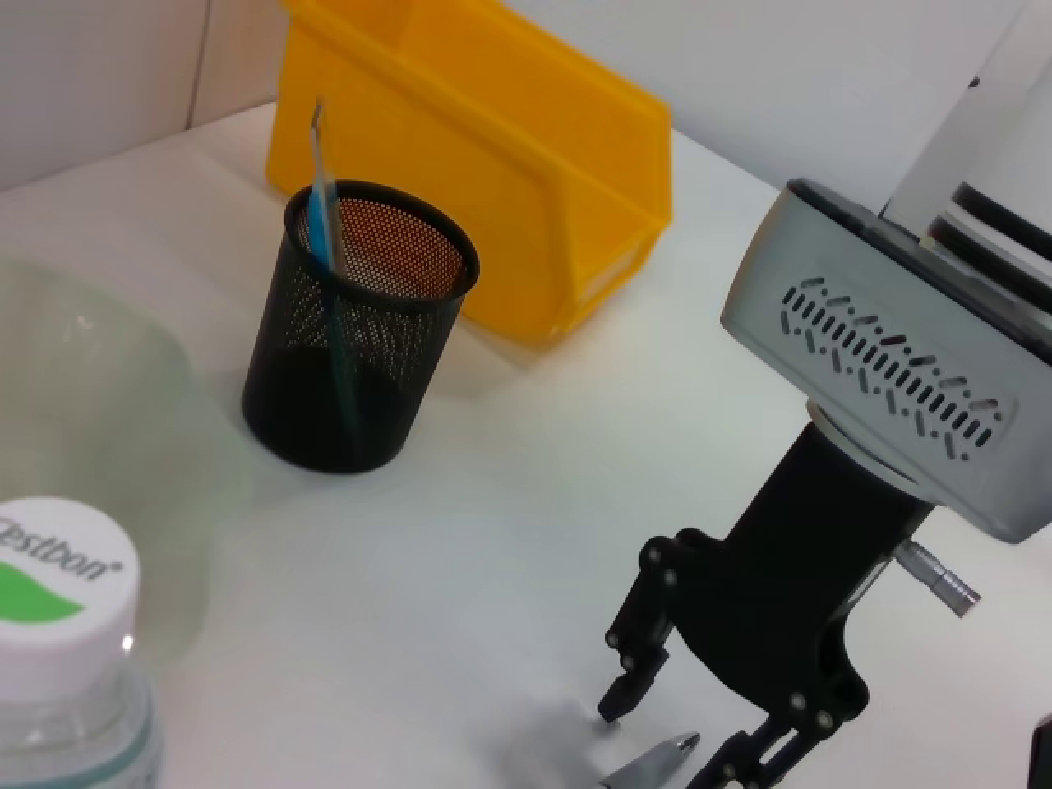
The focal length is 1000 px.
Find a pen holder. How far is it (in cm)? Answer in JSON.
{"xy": [354, 329], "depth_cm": 39.9}
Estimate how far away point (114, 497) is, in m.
0.393
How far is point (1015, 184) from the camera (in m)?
0.244
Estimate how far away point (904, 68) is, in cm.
81.8
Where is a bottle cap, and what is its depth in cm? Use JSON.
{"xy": [58, 576], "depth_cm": 18.9}
